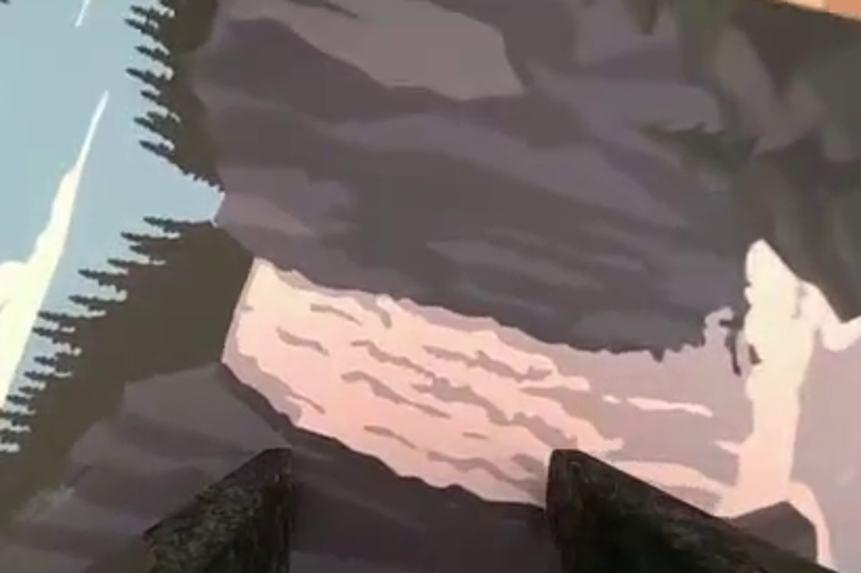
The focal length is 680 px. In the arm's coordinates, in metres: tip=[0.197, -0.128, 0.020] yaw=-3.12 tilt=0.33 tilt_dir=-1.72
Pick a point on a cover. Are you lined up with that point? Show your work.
Cover: pixel (133, 229)
Where the gripper would land: (423, 476)
Error right in the picture: about -0.048 m
Error up in the picture: about 0.042 m
Picture right, in the arm's axes = (cos(yaw), sin(yaw)) = (cos(-3.12), sin(-3.12)) = (-1.000, -0.022)
Picture up, in the arm's axes = (-sin(yaw), cos(yaw)) = (0.022, -1.000)
Move = error right * picture right + error up * picture up = -0.048 * (-1.000, -0.022) + 0.042 * (0.022, -1.000) = (0.049, -0.041) m
New position = tip + move = (0.197, -0.128) + (0.049, -0.041) = (0.246, -0.169) m
Distance to move = sqrt(0.049^2 + (-0.041)^2) = 0.064 m
Lined up (within 0.02 m)? 0.064 >= 0.02, so no
